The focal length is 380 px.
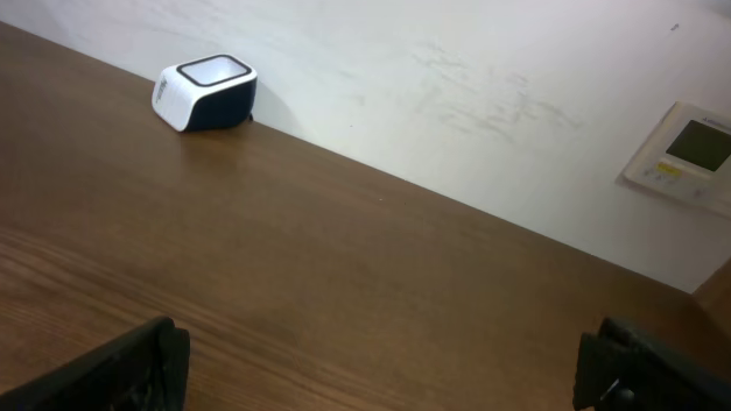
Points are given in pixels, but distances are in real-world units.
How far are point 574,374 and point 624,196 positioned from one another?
35.8 cm

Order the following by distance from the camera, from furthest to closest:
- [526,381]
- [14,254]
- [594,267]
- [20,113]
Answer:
1. [594,267]
2. [20,113]
3. [526,381]
4. [14,254]

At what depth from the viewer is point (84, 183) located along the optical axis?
0.360 metres

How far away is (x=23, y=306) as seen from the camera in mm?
243

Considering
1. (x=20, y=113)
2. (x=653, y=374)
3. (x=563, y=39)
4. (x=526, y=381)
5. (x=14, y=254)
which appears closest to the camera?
(x=653, y=374)

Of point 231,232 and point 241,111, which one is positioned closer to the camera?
point 231,232

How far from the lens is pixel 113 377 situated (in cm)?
6.7

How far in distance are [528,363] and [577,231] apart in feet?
1.176

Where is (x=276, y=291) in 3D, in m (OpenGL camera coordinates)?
(-0.077, -0.075, -0.331)

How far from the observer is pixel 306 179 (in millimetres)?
518

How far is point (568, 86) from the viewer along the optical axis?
0.544 m

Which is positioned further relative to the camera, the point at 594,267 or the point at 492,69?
the point at 594,267

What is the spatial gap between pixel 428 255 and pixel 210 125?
351 millimetres

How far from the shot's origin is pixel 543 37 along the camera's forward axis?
20.52 inches

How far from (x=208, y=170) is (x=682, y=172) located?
26.93 inches

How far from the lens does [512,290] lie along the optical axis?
46.9cm

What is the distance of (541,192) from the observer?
2.033 feet

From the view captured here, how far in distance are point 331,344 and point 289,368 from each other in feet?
0.141

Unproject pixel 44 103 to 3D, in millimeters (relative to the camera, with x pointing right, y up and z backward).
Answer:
(-390, 125, -453)

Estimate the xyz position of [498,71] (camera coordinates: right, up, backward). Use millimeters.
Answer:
(193, 195, -548)

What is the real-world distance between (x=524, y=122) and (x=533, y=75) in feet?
0.229

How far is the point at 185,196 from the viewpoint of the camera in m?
0.398

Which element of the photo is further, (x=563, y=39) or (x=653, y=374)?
(x=563, y=39)
